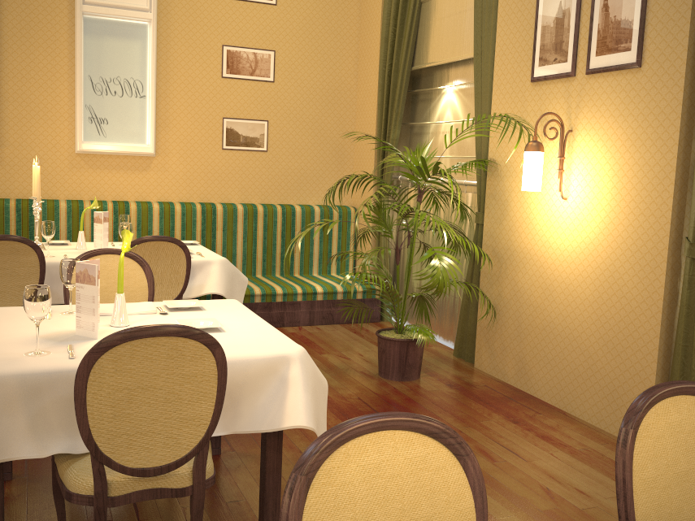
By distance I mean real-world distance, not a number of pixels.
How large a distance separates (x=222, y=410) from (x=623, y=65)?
112 inches

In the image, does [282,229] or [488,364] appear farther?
[282,229]

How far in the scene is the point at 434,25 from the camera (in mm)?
6000

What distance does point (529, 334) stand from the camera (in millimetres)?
4692

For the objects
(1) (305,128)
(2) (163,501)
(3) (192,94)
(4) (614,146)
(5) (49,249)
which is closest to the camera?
(2) (163,501)

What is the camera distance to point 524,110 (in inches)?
185

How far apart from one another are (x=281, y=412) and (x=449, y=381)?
2611 mm

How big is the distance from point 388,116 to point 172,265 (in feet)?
9.20

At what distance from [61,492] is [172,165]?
173 inches

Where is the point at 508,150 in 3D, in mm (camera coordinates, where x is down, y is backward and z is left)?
(-744, -4871, -1091)

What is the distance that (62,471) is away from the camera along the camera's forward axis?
2267 millimetres

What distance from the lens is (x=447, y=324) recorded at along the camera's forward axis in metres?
5.96

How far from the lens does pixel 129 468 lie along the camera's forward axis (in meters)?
2.13

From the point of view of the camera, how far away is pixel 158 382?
6.95 ft

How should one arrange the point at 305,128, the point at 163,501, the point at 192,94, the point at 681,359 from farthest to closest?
the point at 305,128 → the point at 192,94 → the point at 681,359 → the point at 163,501

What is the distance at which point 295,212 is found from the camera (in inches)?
270

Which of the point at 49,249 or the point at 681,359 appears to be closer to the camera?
the point at 681,359

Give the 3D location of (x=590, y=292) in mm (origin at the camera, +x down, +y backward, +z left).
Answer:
(183, -4171, -1408)

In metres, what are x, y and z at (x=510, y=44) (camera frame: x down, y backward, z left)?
(-1.46, -4.84, -1.10)

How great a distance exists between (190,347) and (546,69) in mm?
3256

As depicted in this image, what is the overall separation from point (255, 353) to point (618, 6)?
2845 mm

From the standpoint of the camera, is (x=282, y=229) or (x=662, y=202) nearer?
(x=662, y=202)

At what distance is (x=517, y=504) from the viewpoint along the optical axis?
123 inches
